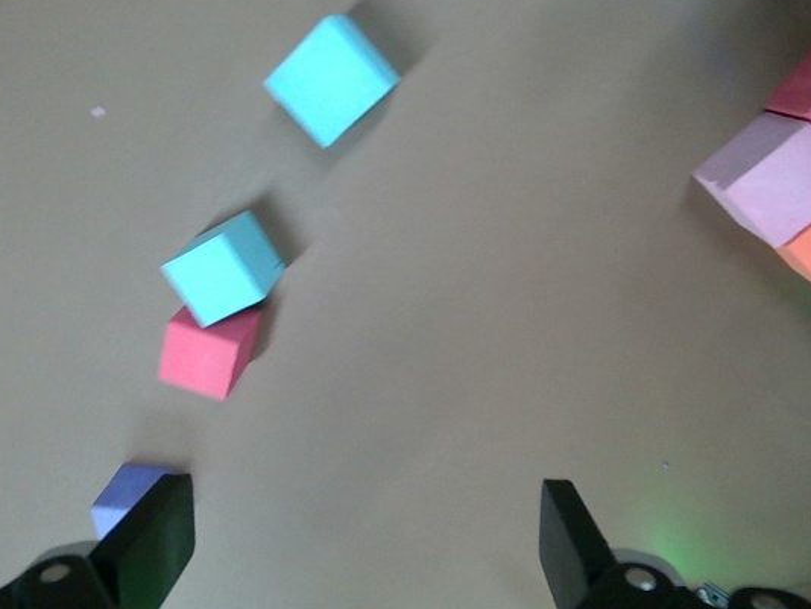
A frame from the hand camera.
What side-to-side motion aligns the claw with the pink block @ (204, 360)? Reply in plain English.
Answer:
Close to 6.2 inches to the left.
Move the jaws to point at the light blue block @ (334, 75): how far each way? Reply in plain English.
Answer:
1.4 inches to the left and 7.1 inches up, roughly.
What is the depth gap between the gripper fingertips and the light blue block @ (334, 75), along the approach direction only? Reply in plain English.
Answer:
9.2 inches from the fingertips.
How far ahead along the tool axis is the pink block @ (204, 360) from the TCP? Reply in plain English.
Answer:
Looks like 12.5 inches.
